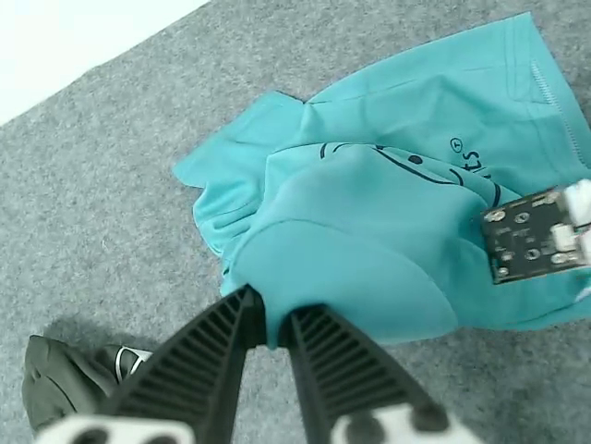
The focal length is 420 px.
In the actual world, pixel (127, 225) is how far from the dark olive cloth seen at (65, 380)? 13.5 cm
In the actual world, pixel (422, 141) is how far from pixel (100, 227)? 29.0 cm
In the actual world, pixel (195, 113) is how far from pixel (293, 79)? 9.6 cm
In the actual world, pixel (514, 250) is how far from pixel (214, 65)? 31.4 cm
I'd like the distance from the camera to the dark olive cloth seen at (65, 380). 30.9 cm
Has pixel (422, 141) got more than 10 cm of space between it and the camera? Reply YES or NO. YES
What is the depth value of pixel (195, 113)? 38.8 cm
